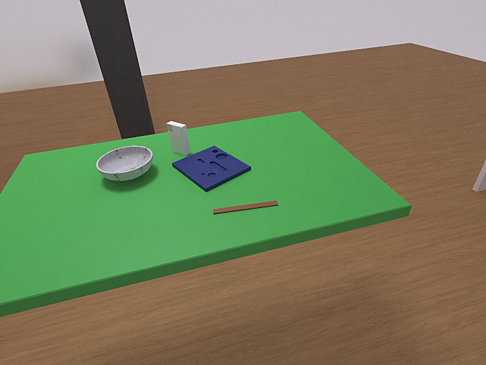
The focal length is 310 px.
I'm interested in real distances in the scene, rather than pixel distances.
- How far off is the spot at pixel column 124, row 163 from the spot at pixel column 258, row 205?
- 37.1 cm
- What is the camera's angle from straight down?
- 55 deg
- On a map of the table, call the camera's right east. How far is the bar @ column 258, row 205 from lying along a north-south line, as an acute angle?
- 83 deg
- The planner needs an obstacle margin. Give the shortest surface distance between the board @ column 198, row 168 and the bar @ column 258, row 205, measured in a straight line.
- 6.5 cm
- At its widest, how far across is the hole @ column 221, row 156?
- 3.0 cm
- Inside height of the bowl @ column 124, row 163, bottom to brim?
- 3.6 cm
